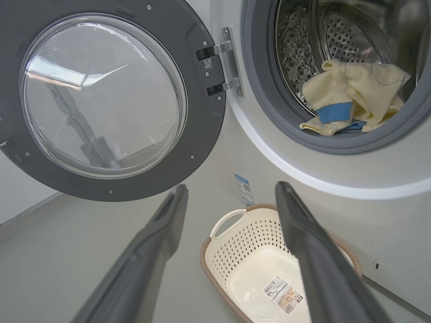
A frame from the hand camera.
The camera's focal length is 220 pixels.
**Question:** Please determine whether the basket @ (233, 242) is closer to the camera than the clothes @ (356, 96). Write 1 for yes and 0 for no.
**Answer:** 0

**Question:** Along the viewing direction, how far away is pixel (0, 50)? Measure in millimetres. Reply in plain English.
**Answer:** Seen from the camera, pixel (0, 50) lies at a depth of 375 millimetres.

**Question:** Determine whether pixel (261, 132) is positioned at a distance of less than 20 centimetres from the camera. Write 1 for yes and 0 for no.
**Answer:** 0

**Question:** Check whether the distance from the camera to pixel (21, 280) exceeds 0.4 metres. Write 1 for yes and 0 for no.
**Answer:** 1

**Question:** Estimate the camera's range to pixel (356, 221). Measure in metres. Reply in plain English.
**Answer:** The distance between the lens and pixel (356, 221) is 0.380 metres.

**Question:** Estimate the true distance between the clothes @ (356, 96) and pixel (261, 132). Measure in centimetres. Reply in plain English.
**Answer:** From the clothes @ (356, 96) to pixel (261, 132) it is 21.2 centimetres.

